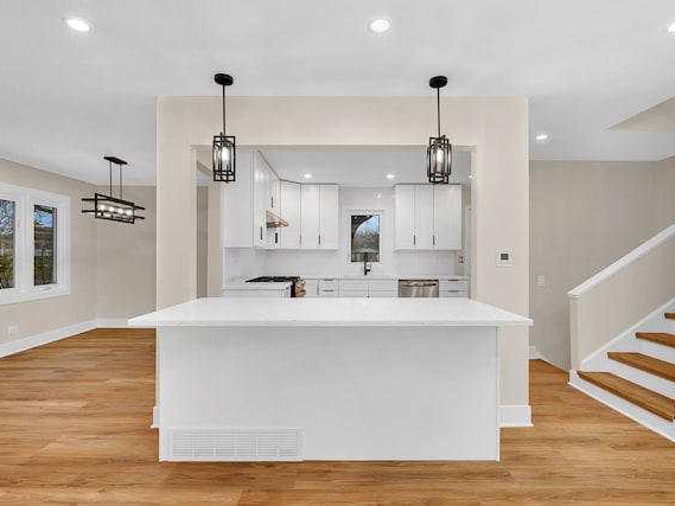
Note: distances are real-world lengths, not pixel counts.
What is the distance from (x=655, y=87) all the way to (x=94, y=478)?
428 centimetres

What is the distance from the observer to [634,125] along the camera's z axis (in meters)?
3.29

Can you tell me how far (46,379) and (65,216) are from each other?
9.20 ft

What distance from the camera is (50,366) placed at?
428 cm

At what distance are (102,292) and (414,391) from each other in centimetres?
597

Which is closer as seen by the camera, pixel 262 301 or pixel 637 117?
pixel 262 301

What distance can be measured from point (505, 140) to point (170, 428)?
297 cm

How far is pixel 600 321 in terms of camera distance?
3555 mm

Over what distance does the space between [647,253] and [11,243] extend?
7.14 metres

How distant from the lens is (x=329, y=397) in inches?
88.7

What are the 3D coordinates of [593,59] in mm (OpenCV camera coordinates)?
(1523, -1148, 2255)

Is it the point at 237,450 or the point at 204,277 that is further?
the point at 204,277

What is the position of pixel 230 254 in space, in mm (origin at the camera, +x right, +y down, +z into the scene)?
(-1258, 14, 4558)

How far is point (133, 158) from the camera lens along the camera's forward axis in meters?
4.55

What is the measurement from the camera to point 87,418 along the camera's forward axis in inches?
116

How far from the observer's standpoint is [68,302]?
576 centimetres

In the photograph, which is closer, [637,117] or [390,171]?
[637,117]

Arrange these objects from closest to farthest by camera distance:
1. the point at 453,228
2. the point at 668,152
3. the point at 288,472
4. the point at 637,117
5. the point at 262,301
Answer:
the point at 288,472, the point at 262,301, the point at 637,117, the point at 668,152, the point at 453,228

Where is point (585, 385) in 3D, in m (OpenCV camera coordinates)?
(2.22, 1.19, 3.39)

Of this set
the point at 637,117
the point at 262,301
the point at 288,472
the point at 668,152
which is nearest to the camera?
the point at 288,472

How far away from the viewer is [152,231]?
6374 mm

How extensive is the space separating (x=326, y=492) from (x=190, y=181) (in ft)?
7.35

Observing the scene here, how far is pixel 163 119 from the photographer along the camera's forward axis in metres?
2.85
